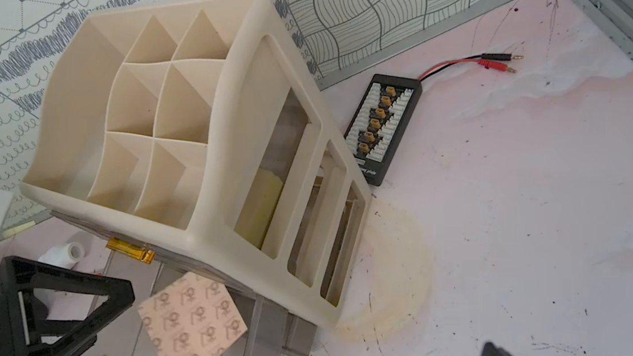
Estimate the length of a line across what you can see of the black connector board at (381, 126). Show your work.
Actual size ≈ 6.9 cm
Edge pixels: (355, 114), (402, 136)
Size in the image = √((402 - 355)² + (136 - 114)²) = 52 px
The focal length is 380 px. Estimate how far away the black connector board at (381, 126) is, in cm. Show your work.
Distance = focal length · actual size / size in the image = 380 · 6.9 / 52 = 50.4 cm
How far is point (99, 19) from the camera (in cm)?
34.1
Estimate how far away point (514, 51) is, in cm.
48.0
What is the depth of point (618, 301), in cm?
32.3
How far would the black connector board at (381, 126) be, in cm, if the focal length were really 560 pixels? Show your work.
Distance = focal length · actual size / size in the image = 560 · 6.9 / 52 = 74.3 cm
